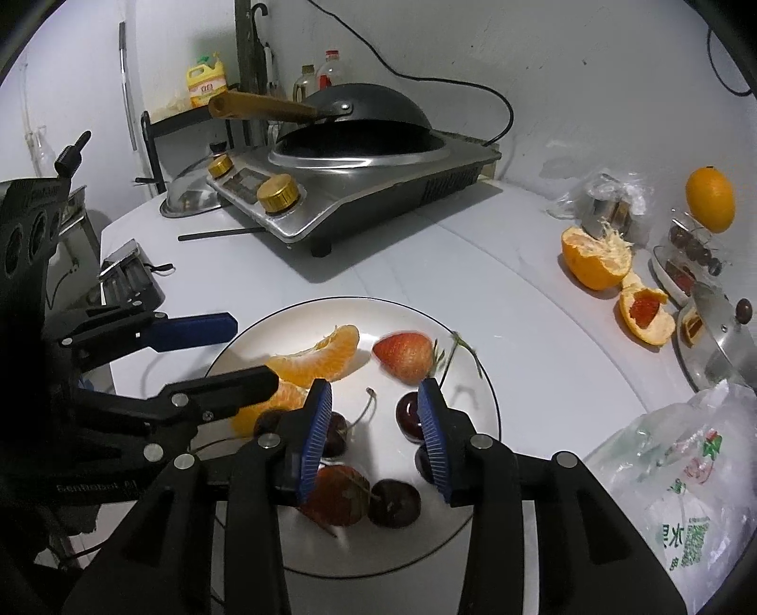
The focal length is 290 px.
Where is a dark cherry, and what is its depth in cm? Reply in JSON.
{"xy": [395, 500], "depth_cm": 11.9}
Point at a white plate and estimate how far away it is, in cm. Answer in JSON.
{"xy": [366, 549], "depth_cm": 11.1}
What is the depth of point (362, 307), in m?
0.21
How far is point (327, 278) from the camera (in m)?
0.29
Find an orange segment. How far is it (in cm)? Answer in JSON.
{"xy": [287, 398], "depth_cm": 16.8}
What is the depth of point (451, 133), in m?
0.54
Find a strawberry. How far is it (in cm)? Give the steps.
Position in the image: (406, 355)
Edges: (385, 337), (431, 373)
Size in pixels = √((431 - 385)² + (373 - 337)²) = 58 px
True size ≈ 3.8 cm
Distance from the camera = focal length × true size / size in pixels = 290 × 3.8 / 58 = 19.0 cm
